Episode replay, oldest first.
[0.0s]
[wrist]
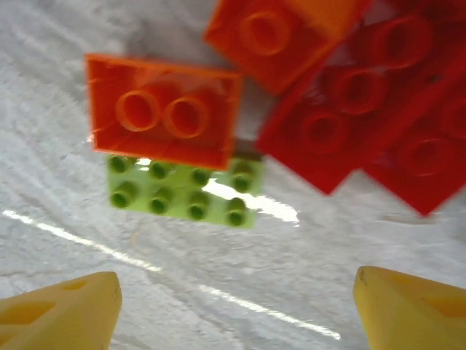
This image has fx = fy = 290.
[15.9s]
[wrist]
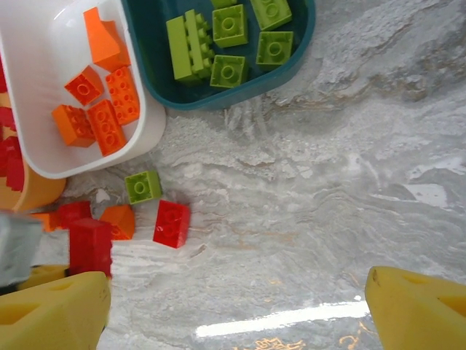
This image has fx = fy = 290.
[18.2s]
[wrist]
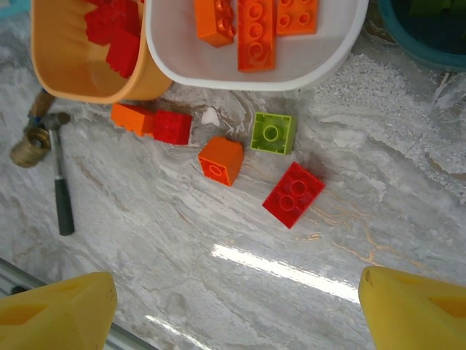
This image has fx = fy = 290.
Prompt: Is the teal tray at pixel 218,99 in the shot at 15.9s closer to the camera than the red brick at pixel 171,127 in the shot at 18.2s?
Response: yes

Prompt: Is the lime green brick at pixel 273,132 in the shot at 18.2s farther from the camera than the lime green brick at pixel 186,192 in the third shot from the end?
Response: yes

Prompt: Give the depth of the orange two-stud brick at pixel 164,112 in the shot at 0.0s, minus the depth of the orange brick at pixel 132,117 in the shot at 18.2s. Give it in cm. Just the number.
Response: -19.8

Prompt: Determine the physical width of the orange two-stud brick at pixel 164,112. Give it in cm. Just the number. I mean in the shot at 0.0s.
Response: 3.1

